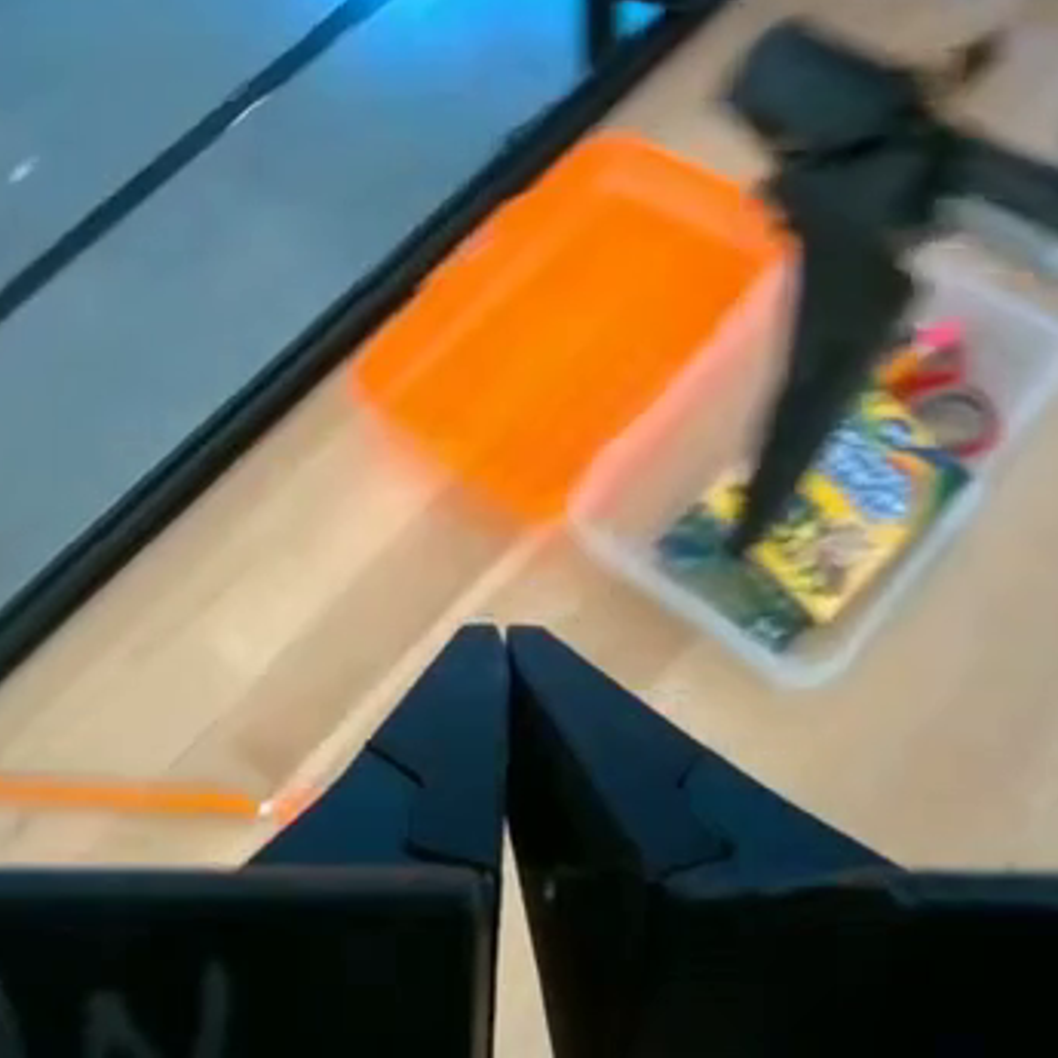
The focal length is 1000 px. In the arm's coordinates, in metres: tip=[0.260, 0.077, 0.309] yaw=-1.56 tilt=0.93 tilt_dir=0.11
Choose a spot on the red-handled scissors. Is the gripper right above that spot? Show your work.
Red-handled scissors: at (939, 384)
Where the gripper would land: (543, 1018)
Gap right in the picture ~ 0.207 m
Gap up in the picture ~ 0.264 m
Picture right, in the arm's axes = (cos(yaw), sin(yaw)) = (cos(-1.56), sin(-1.56)) = (0.011, -1.000)
Picture up, in the arm's axes = (-sin(yaw), cos(yaw)) = (1.000, 0.011)
Move = gap right * picture right + gap up * picture up = 0.207 * (0.011, -1.000) + 0.264 * (1.000, 0.011) = (0.266, -0.204) m
Goal = tip + move = (0.260, 0.077) + (0.266, -0.204) = (0.526, -0.127) m
Distance to move = sqrt(0.266**2 + (-0.204)**2) = 0.335 m
Lined up (within 0.02 m)? 0.335 >= 0.02, so no
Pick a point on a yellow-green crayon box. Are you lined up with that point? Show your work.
Yellow-green crayon box: at (832, 522)
Where the gripper would land: (543, 1018)
Gap right in the picture ~ 0.133 m
Gap up in the picture ~ 0.178 m
Picture right, in the arm's axes = (cos(yaw), sin(yaw)) = (cos(-1.56), sin(-1.56)) = (0.011, -1.000)
Picture up, in the arm's axes = (-sin(yaw), cos(yaw)) = (1.000, 0.011)
Move = gap right * picture right + gap up * picture up = 0.133 * (0.011, -1.000) + 0.178 * (1.000, 0.011) = (0.179, -0.131) m
Goal = tip + move = (0.260, 0.077) + (0.179, -0.131) = (0.439, -0.054) m
Distance to move = sqrt(0.179**2 + (-0.131)**2) = 0.222 m
Lined up (within 0.02 m)? 0.222 >= 0.02, so no
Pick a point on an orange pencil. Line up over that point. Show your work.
Orange pencil: at (102, 792)
Where the gripper would land: (543, 1018)
Gap right in the picture ~ -0.194 m
Gap up in the picture ~ 0.095 m
Picture right, in the arm's axes = (cos(yaw), sin(yaw)) = (cos(-1.56), sin(-1.56)) = (0.011, -1.000)
Picture up, in the arm's axes = (-sin(yaw), cos(yaw)) = (1.000, 0.011)
Move = gap right * picture right + gap up * picture up = -0.194 * (0.011, -1.000) + 0.095 * (1.000, 0.011) = (0.093, 0.195) m
Goal = tip + move = (0.260, 0.077) + (0.093, 0.195) = (0.353, 0.272) m
Distance to move = sqrt(0.093**2 + 0.195**2) = 0.216 m
Lined up before the move (within 0.02 m)? 0.216 >= 0.02, so no
